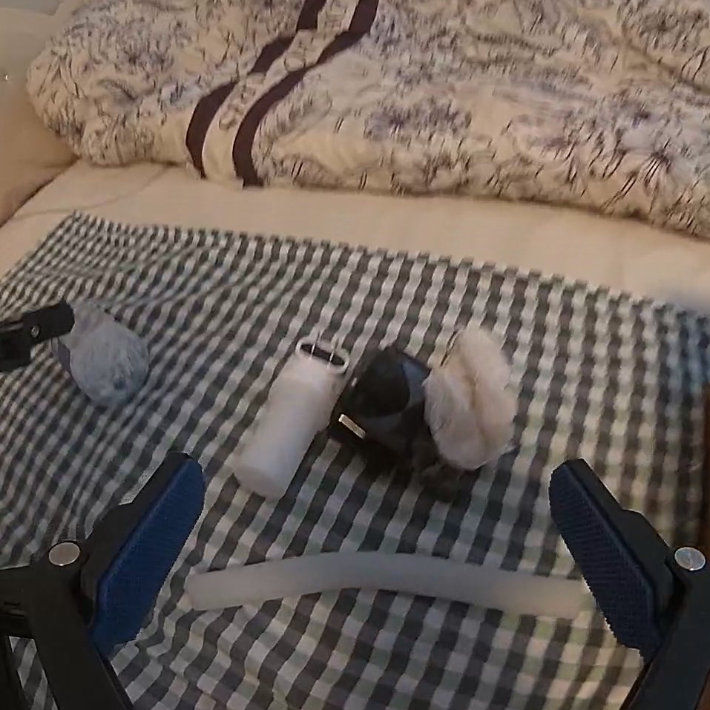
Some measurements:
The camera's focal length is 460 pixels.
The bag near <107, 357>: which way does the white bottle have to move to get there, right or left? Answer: left
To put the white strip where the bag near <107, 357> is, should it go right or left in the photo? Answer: left
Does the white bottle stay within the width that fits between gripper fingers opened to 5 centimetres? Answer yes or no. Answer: yes
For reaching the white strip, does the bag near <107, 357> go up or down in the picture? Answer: down
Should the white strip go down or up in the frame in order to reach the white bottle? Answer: up
